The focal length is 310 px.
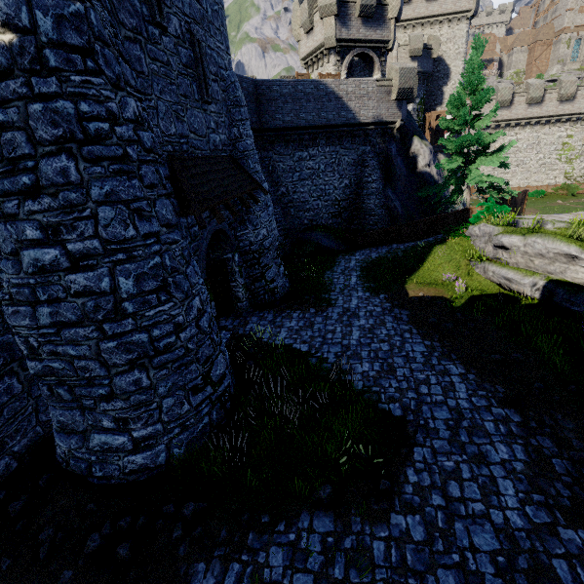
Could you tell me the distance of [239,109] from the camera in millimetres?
12773

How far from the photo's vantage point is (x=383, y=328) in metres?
11.6

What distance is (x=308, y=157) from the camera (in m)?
21.1

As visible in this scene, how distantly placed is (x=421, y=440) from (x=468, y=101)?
43.6 metres

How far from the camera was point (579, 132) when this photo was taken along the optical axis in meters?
33.3

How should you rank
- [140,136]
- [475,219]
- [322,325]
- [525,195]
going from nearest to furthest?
[140,136], [322,325], [475,219], [525,195]

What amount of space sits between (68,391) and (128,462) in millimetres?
2021

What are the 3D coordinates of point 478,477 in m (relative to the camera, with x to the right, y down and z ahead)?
(3.78, 3.74, 6.31)

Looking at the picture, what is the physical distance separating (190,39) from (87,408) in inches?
417

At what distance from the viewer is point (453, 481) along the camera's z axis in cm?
630

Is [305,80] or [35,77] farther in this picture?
[305,80]

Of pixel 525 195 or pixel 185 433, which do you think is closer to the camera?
pixel 185 433

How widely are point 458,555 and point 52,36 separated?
10583 mm

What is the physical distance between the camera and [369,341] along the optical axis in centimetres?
1098

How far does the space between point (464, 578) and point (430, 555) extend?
0.52 metres

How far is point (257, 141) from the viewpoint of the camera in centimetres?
1959

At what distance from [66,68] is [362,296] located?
12.3 m

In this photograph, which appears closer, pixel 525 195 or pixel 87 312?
pixel 87 312

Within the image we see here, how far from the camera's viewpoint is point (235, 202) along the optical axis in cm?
1298

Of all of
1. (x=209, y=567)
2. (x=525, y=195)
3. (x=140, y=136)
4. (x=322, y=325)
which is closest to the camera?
(x=209, y=567)

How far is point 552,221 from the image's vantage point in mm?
12709

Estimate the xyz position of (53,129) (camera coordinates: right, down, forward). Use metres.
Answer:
(-3.91, -2.68, 5.14)

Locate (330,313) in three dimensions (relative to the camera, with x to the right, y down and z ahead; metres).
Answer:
(1.67, 0.89, 13.15)
